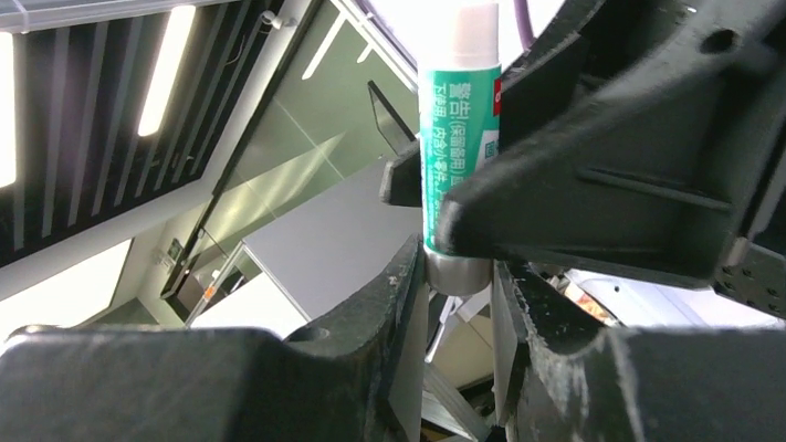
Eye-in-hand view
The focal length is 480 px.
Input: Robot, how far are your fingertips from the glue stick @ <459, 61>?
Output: 6.4 cm
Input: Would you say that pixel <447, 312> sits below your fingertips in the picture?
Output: yes
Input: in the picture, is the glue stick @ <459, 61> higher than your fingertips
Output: yes
